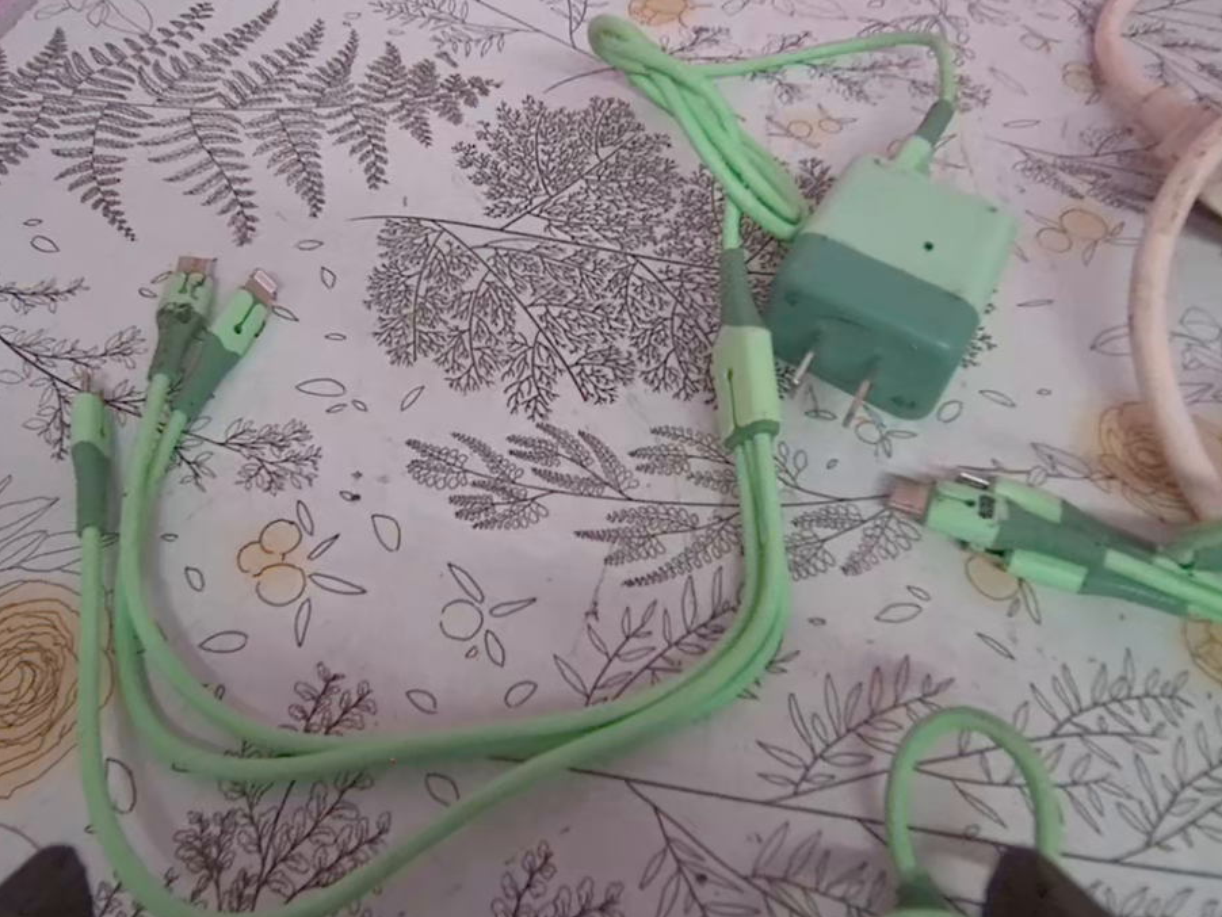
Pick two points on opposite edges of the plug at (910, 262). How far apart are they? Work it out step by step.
Physical span ≈ 4.0 cm
Edge pixels: (814, 211), (988, 304)
Span in pixels = √((988 − 814)² + (304 − 211)²) = 197 px
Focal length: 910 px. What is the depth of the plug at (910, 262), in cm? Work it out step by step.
Depth = focal length × physical span / span in pixels = 910 × 4.0 / 197 = 18.5 cm
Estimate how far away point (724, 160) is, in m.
0.21
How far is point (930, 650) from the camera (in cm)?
17.2
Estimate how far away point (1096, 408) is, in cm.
20.4
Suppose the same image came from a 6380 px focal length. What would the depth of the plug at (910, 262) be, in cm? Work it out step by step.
Depth = focal length × physical span / span in pixels = 6380 × 4.0 / 197 = 129.5 cm
